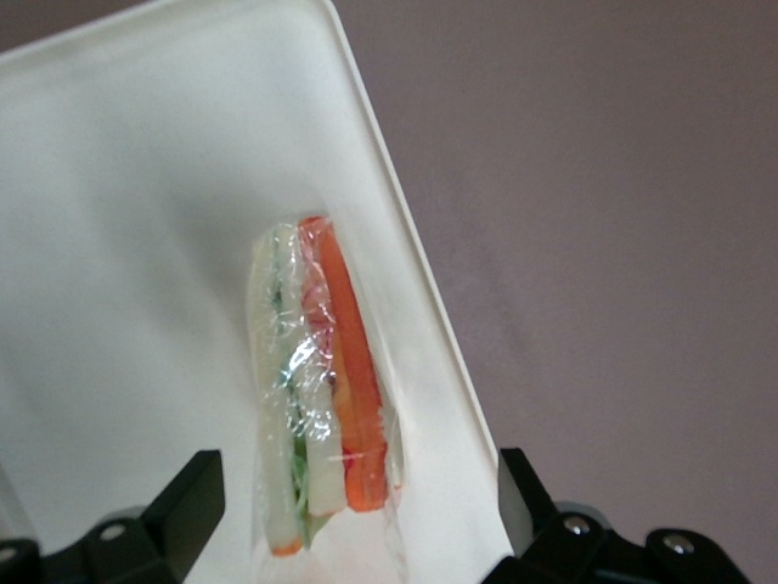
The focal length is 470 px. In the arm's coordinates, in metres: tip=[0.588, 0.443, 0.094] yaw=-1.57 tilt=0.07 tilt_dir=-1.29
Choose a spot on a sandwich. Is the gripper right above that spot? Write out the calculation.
Sandwich: pixel (317, 387)
Where the gripper would land: (365, 413)
Offset right in the picture ≈ -0.018 m
Offset up in the picture ≈ 0.012 m
Picture right, in the arm's axes = (cos(yaw), sin(yaw)) = (cos(-1.57), sin(-1.57)) = (0.001, -1.000)
Picture up, in the arm's axes = (-sin(yaw), cos(yaw)) = (1.000, 0.001)
Move = offset right · picture right + offset up · picture up = -0.018 · (0.001, -1.000) + 0.012 · (1.000, 0.001) = (0.012, 0.018) m
Goal = tip + move = (0.588, 0.443) + (0.012, 0.018) = (0.600, 0.461) m
Distance to move = √(0.012² + 0.018²) = 0.022 m
Lined up (within 0.02 m)? 0.022 ≥ 0.02, so no
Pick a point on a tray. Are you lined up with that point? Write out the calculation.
Tray: pixel (146, 218)
Where the gripper would land: (365, 413)
Offset right in the picture ≈ -0.108 m
Offset up in the picture ≈ 0.084 m
Picture right, in the arm's axes = (cos(yaw), sin(yaw)) = (cos(-1.57), sin(-1.57)) = (0.001, -1.000)
Picture up, in the arm's axes = (-sin(yaw), cos(yaw)) = (1.000, 0.001)
Move = offset right · picture right + offset up · picture up = -0.108 · (0.001, -1.000) + 0.084 · (1.000, 0.001) = (0.084, 0.108) m
Goal = tip + move = (0.588, 0.443) + (0.084, 0.108) = (0.672, 0.551) m
Distance to move = √(0.084² + 0.108²) = 0.137 m
Lined up (within 0.02 m)? 0.137 ≥ 0.02, so no
